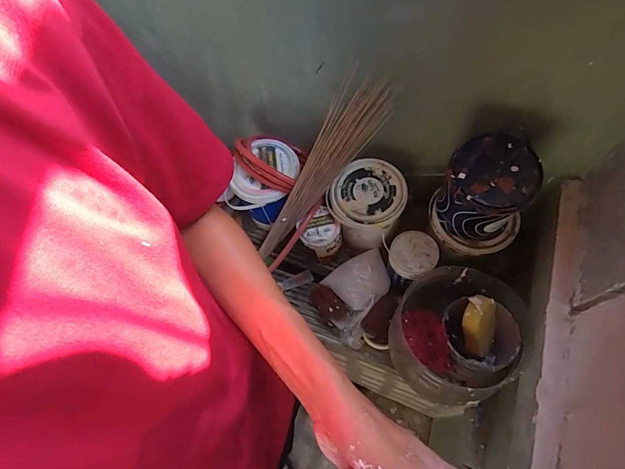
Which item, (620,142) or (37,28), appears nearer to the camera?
(37,28)

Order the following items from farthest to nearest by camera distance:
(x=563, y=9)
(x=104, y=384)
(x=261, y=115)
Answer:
(x=261, y=115), (x=563, y=9), (x=104, y=384)

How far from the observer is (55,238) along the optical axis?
0.171 m

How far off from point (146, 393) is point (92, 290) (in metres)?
0.094

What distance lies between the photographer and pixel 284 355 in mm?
307

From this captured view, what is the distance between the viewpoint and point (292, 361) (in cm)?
30.1

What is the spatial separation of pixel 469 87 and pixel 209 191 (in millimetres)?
570

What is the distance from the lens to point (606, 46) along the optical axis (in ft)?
1.709

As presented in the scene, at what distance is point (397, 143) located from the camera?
33.90 inches

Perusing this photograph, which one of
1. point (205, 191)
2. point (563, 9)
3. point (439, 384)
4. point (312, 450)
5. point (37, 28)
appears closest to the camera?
point (37, 28)

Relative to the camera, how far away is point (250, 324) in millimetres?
337

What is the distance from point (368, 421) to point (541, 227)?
0.763 metres

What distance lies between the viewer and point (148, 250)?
0.226 metres

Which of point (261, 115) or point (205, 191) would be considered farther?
point (261, 115)

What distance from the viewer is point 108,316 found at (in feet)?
0.654

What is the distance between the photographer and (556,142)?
27.20 inches

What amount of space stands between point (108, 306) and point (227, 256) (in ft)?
0.523

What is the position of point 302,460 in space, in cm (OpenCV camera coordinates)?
(-3.3, 77.8, 122.9)

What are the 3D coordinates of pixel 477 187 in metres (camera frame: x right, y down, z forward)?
(0.288, -0.081, 0.623)

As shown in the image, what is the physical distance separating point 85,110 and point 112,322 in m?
0.117

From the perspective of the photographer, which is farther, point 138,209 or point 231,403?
point 231,403

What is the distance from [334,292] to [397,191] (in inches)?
11.37

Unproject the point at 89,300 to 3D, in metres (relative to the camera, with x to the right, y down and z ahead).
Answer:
(-0.117, 0.035, 0.187)
